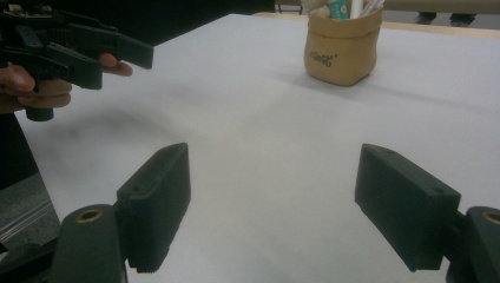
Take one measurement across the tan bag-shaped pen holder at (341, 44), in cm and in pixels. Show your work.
True size ≈ 7.5 cm
Opposite edges: (307, 38), (375, 48)
Size in the image = √((375 − 307)² + (48 − 38)²) = 69 px
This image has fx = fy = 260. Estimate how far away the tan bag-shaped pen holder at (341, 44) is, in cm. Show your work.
Depth = focal length × true size ÷ size in the image = 260 × 7.5 ÷ 69 = 28.3 cm
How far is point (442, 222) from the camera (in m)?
0.063
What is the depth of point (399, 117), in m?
0.248
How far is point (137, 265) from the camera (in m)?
0.074
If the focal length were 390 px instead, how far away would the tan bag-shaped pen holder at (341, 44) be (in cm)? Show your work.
Depth = focal length × true size ÷ size in the image = 390 × 7.5 ÷ 69 = 42.4 cm
